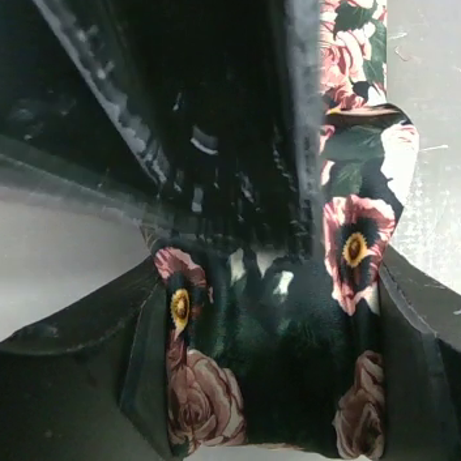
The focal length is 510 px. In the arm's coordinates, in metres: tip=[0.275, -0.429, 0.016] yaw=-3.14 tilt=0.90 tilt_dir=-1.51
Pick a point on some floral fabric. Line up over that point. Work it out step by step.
Floral fabric: at (274, 366)
Where the gripper would land: (277, 237)
Error right in the image ~ 0.003 m
Error up in the image ~ -0.021 m
Image right, in the arm's axes = (cos(yaw), sin(yaw)) = (cos(-3.14), sin(-3.14)) = (-1.000, -0.002)
Image up, in the arm's axes = (-sin(yaw), cos(yaw)) = (0.002, -1.000)
Move = error right * image right + error up * image up = 0.003 * (-1.000, -0.002) + (-0.021) * (0.002, -1.000) = (-0.003, 0.021) m
New position = tip + move = (0.275, -0.429) + (-0.003, 0.021) = (0.272, -0.408) m
Length of the move = sqrt((-0.003)**2 + 0.021**2) = 0.021 m
Already lined up (within 0.02 m)? 0.021 >= 0.02, so no
